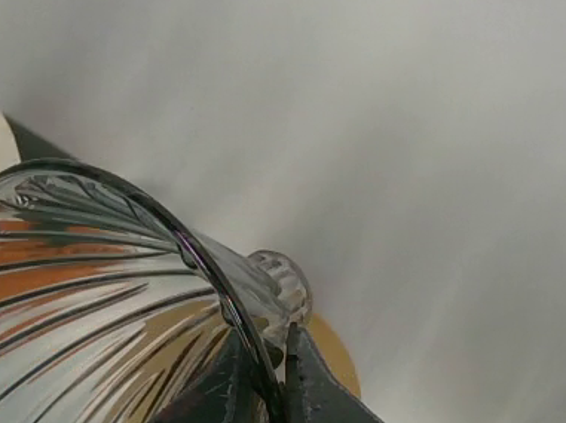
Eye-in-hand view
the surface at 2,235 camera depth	15.0 cm.
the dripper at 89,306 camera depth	17.1 cm.
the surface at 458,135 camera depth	40.2 cm.
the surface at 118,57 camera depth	44.5 cm.
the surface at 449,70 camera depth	40.9 cm.
